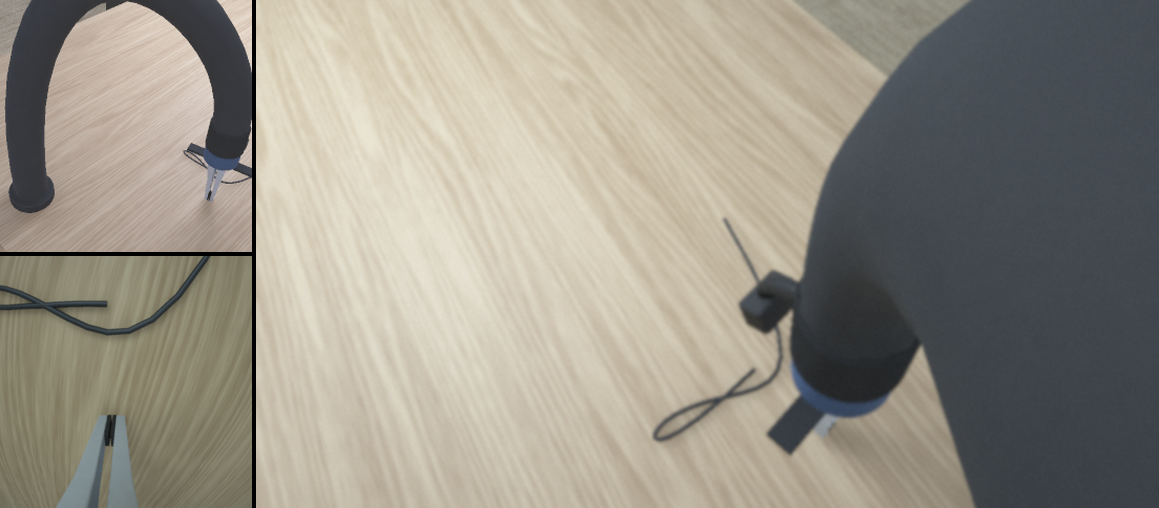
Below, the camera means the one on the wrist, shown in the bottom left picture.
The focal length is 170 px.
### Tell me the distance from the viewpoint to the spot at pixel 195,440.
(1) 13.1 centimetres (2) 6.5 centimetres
1

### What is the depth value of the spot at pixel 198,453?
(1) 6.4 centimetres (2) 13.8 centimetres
2

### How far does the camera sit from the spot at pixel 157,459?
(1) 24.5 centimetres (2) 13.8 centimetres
2

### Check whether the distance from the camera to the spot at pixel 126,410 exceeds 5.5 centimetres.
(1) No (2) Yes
2

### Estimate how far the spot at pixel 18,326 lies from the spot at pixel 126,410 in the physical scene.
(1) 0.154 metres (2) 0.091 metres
2

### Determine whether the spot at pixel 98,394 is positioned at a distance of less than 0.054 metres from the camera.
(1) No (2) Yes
1

